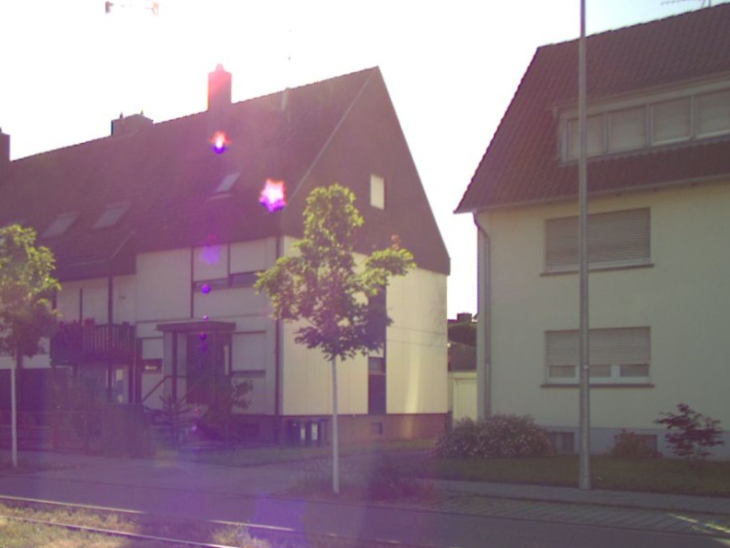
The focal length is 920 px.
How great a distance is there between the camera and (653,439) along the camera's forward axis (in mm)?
21902

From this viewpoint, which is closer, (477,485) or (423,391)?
(477,485)

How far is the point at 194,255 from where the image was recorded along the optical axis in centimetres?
2908

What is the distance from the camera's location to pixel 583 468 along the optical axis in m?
17.8

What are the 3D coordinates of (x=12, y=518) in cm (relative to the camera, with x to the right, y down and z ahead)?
(-400, 270, 979)

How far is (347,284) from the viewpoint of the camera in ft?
50.4

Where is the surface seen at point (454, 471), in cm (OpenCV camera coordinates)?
(164, 363, 1766)

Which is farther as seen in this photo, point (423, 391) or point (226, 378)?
point (423, 391)

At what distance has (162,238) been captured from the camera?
29.6 m

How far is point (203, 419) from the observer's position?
26.0 meters

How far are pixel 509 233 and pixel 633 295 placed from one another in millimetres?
3311

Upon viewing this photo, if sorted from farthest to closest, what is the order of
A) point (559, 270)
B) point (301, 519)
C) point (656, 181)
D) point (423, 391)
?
point (423, 391)
point (559, 270)
point (656, 181)
point (301, 519)

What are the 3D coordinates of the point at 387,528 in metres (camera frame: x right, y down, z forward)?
(0.25, 2.81, 10.51)

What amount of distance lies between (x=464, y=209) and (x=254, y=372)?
8.06 m

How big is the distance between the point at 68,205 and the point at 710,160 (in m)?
22.9

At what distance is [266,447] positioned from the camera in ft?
80.8

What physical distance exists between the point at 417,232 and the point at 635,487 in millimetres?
19880

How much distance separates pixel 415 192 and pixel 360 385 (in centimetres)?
777

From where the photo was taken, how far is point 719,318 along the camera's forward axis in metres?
21.5

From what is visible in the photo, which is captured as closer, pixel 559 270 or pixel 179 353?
pixel 559 270

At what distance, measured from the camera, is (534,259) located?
23.6 metres

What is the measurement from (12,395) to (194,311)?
9.35 metres

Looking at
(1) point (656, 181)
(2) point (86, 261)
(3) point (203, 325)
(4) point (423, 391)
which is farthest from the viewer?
(4) point (423, 391)
